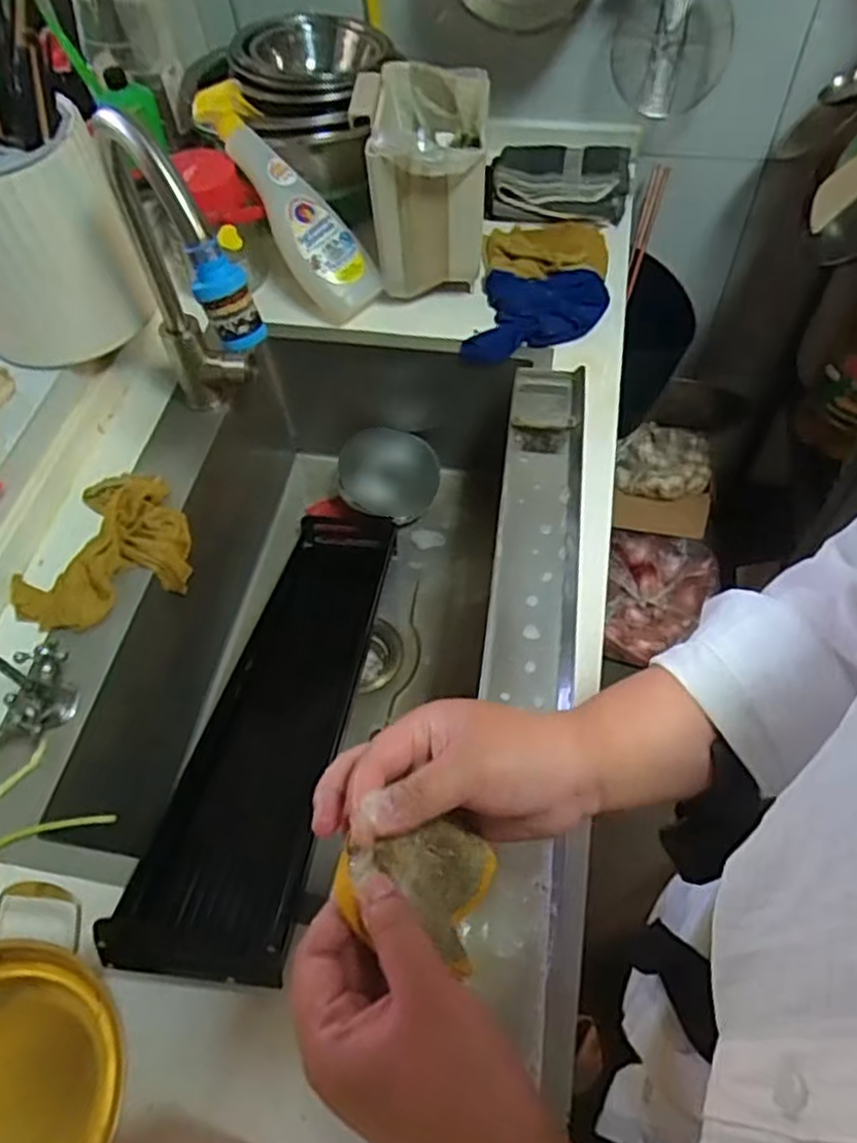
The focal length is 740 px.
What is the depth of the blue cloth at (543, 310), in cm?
92.8
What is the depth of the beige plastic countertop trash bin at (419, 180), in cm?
87.2
